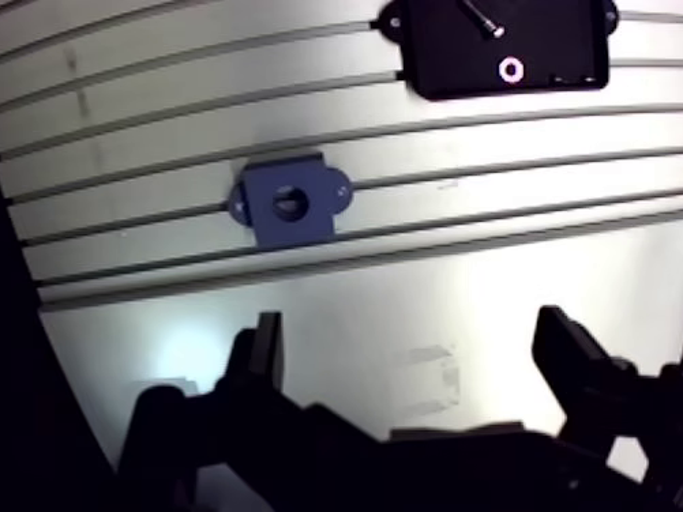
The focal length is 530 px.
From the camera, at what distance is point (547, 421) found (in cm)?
62.5

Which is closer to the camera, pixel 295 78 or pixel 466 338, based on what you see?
pixel 295 78

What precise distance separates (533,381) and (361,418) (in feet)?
0.702

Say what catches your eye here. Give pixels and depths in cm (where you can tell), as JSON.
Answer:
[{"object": "dark pin", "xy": [483, 18]}, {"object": "black tray", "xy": [569, 56], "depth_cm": 45.0}]

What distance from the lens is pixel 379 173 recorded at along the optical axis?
1.622 feet

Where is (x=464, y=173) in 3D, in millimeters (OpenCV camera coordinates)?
(121, -81, 503)

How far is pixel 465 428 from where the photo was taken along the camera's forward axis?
61.7 cm

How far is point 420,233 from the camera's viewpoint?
0.524m

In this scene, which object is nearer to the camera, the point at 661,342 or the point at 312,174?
the point at 312,174

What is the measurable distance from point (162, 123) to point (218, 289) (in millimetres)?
175

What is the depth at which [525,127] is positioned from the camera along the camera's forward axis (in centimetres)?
48.2

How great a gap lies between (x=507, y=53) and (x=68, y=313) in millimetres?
527

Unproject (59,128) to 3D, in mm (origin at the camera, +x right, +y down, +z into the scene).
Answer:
(-276, -127, 451)

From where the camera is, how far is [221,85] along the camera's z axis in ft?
1.476

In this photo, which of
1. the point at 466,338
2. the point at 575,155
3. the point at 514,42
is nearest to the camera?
the point at 514,42

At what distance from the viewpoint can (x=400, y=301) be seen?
0.540 meters

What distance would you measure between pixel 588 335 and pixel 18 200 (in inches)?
21.51

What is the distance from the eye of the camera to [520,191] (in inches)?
20.06
